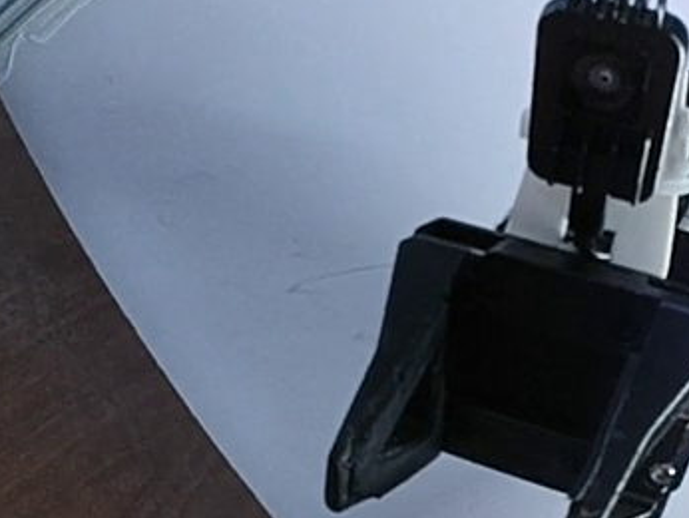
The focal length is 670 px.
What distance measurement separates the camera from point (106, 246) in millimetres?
662

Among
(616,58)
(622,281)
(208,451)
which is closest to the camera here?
(616,58)

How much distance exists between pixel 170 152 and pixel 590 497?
1.937 ft

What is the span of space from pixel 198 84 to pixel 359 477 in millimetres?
559

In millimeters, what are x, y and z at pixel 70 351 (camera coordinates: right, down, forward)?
(-211, 67, 485)

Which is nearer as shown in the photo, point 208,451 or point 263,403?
point 208,451

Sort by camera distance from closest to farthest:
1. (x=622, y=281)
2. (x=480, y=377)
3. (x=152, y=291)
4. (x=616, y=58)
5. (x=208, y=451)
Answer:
(x=616, y=58) → (x=622, y=281) → (x=480, y=377) → (x=208, y=451) → (x=152, y=291)

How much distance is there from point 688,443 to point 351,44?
526mm

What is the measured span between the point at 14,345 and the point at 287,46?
364 mm

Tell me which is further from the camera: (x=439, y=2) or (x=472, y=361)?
(x=439, y=2)

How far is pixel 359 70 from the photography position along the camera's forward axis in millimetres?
617

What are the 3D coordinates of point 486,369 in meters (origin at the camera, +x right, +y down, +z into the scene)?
(0.042, 0.033, 0.196)

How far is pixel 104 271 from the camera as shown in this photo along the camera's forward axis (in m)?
0.666

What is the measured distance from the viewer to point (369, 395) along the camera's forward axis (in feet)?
0.479

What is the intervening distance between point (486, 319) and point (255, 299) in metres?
0.481

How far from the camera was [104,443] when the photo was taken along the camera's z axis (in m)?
0.454

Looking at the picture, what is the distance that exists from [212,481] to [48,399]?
0.180 m

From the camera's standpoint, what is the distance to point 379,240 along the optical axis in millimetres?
634

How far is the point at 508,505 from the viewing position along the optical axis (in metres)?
0.647

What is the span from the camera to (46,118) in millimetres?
655

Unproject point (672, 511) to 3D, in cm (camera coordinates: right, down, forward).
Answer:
(34.7, 27.4, 62.7)

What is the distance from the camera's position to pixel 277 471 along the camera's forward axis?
2.203 feet

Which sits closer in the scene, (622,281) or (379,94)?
(622,281)
